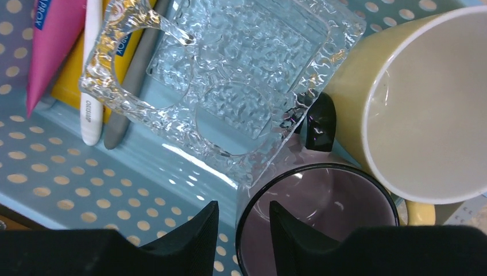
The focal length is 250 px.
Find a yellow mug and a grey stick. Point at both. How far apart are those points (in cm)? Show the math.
Yellow mug: at (425, 98), depth ≈ 15.3 cm
Grey stick: at (116, 130), depth ≈ 19.5 cm
Difference across the image ≈ 21.4 cm
Depth difference = 19.5 − 15.3 = 4.2 cm
Distance = √(difference across the image² + depth difference²) = √(21.4² + 4.2²) = 21.8 cm
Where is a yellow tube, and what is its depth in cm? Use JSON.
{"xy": [68, 86], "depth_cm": 18.4}
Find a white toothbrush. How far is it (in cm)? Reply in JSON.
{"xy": [92, 119], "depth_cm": 18.9}
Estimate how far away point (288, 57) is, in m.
0.192
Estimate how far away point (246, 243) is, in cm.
13.7
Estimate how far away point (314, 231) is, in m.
0.086
